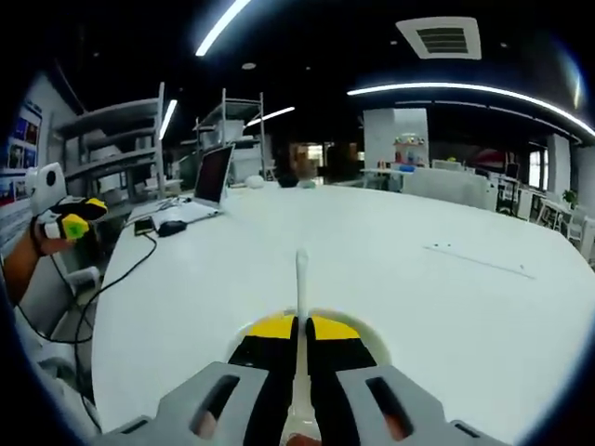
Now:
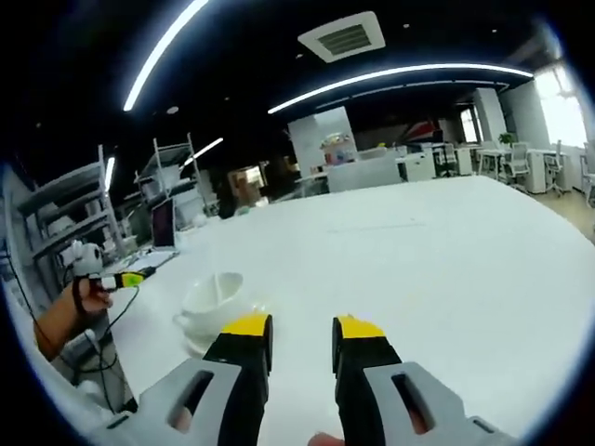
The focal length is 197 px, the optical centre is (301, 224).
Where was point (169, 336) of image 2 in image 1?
[173, 369]
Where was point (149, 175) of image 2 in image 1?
[210, 124]
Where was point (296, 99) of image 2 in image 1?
[378, 88]
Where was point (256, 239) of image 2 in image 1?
[332, 226]
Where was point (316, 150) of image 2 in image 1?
[388, 145]
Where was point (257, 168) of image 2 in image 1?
[320, 147]
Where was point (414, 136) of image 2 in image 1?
[481, 161]
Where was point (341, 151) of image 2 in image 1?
[413, 154]
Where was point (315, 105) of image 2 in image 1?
[396, 99]
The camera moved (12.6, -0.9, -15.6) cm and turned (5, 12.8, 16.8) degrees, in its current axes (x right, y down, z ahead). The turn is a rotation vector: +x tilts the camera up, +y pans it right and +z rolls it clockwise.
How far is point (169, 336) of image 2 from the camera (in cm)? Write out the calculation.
Match in image 1: (173, 369)
Lens distortion: too large to triangulate
Depth by eye ≈ 23.7 cm
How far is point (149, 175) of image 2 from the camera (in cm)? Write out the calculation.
Match in image 1: (210, 124)
Lens distortion: too large to triangulate
Depth by eye ≈ 252.6 cm
